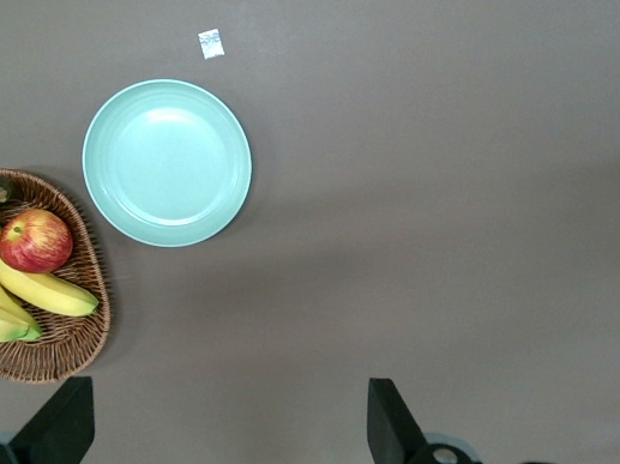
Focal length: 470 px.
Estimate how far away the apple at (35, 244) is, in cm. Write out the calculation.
Physical size: about 7.2 cm
Edges: (35, 209), (35, 272)
Size in pixels = 272 - 209 = 63 px
Depth = focal length * physical size / size in pixels = 470 * 7.2 / 63 = 53.7 cm
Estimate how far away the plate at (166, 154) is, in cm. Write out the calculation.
Physical size: about 19.8 cm
Edges: (83, 163), (251, 163)
Size in pixels = 251 - 83 = 168 px
Depth = focal length * physical size / size in pixels = 470 * 19.8 / 168 = 55.4 cm
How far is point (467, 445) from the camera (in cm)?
66.3
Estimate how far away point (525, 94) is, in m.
0.56
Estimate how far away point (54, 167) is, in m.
0.57
